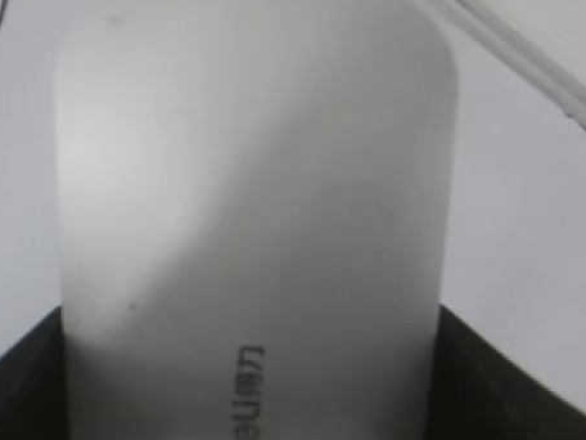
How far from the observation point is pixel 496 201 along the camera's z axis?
357 mm

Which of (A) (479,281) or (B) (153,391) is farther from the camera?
(A) (479,281)

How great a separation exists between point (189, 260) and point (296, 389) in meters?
0.027

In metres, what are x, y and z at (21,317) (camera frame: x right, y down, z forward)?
(-0.136, 0.049, 0.310)

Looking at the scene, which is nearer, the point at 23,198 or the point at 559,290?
the point at 23,198

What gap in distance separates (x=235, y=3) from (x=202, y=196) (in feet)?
0.093

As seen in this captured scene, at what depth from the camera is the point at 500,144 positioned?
1.175 feet

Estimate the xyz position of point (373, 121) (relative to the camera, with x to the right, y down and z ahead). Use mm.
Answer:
(12, -15, 94)

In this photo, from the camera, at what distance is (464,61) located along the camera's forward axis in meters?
0.356

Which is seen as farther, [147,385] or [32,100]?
[32,100]

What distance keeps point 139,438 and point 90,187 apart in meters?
0.042

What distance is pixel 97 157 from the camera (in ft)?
0.305

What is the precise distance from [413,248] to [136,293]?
0.044 m

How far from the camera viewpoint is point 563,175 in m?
0.364

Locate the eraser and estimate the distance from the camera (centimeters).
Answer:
(249, 263), 9.7 centimeters

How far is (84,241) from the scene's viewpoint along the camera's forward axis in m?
0.095

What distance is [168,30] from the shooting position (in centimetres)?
9.0

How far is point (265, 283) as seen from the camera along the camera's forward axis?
0.098 m
